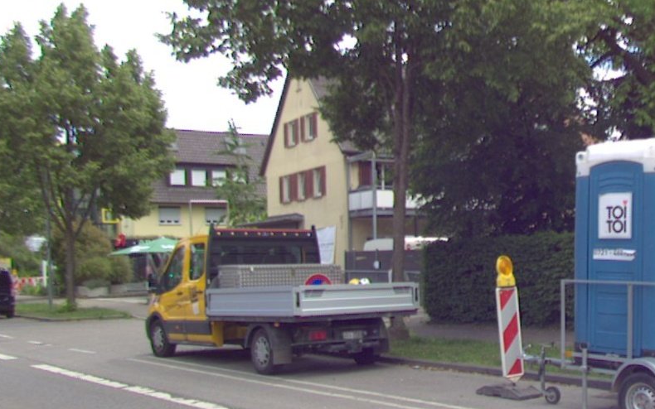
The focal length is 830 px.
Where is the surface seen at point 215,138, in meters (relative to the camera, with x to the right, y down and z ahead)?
(-8.56, -5.05, 70.41)

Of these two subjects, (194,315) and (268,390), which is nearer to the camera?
(268,390)

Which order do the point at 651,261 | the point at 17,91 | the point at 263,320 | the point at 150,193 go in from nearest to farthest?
the point at 651,261 → the point at 263,320 → the point at 150,193 → the point at 17,91

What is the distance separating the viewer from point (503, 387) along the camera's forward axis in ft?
31.8

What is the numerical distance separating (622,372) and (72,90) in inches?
1022

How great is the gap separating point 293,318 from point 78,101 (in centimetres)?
2034

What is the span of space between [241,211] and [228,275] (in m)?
46.4

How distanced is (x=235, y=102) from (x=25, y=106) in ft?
46.7

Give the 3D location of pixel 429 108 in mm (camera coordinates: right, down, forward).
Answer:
(2244, -2063, 18269)

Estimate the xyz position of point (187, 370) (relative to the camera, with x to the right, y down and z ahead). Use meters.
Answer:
(-2.22, 2.66, 14.11)

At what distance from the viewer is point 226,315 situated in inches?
523

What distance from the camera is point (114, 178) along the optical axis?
30.2 meters

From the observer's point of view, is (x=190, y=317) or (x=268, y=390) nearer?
(x=268, y=390)

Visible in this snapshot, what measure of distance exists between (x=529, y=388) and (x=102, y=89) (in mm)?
23980

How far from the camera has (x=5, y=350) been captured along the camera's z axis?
1980 centimetres

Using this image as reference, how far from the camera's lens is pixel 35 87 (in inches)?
1222

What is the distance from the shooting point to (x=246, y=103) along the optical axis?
1622 centimetres

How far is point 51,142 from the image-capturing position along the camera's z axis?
29.0 meters

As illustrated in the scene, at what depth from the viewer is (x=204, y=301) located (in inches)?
562

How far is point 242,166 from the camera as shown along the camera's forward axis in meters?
68.9

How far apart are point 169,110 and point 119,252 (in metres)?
19.4

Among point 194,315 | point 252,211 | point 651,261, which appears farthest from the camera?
point 252,211

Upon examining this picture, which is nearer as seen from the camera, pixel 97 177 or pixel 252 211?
pixel 97 177
